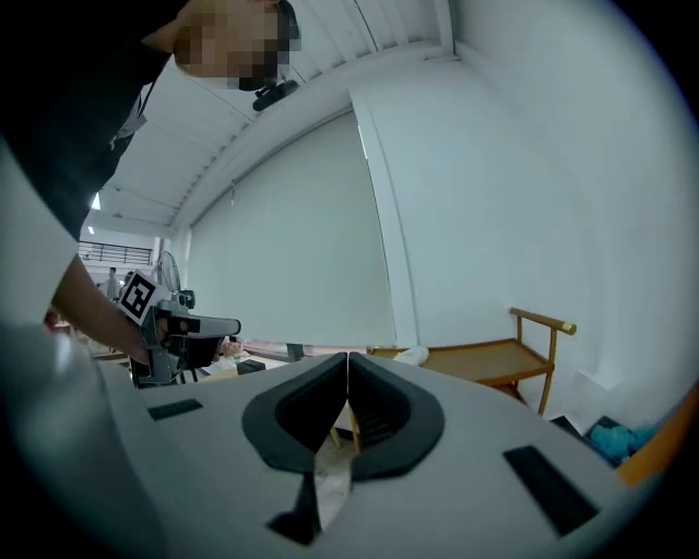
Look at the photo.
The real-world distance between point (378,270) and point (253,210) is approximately 1.332 m.
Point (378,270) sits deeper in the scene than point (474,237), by 0.320 m.
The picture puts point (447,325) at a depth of 0.664 m.
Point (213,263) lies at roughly 1.684 m from the camera.
